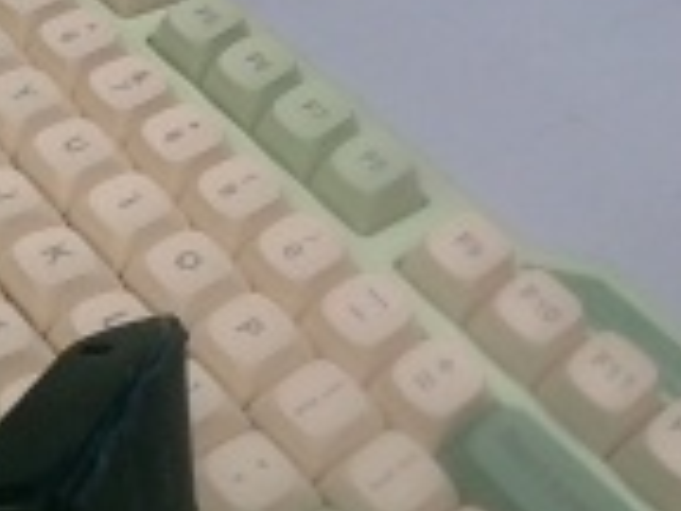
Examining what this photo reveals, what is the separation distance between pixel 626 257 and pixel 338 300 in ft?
0.370

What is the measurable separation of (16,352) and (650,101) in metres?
0.232

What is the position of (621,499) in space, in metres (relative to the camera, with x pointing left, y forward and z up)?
(-0.047, 0.166, -0.041)

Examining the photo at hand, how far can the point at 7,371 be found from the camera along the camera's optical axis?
0.558 ft

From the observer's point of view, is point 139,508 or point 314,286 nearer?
point 139,508

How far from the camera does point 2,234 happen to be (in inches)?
7.61

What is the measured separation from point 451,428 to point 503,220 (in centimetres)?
10.8

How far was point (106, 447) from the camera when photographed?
0.250ft

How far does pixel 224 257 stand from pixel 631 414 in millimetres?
80

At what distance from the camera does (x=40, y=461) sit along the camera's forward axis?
7.2 cm

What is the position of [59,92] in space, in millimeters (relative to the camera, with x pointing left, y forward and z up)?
(58, 221, 33)

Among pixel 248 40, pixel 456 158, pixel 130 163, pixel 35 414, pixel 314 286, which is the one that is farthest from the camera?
pixel 456 158

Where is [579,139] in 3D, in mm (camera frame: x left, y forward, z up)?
(-72, 308, 34)

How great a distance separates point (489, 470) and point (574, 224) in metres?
0.125

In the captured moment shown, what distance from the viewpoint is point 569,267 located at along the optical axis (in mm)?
218

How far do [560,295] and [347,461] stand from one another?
0.181 feet

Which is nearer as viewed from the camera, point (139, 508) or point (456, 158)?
point (139, 508)

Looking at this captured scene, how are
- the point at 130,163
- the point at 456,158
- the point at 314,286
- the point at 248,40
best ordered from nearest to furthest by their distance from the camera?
the point at 314,286 → the point at 130,163 → the point at 248,40 → the point at 456,158

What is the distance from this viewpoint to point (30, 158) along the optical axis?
0.211 metres

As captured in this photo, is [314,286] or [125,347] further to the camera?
[314,286]

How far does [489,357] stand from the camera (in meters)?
0.192

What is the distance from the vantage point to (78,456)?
0.242 ft

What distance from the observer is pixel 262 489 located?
161mm
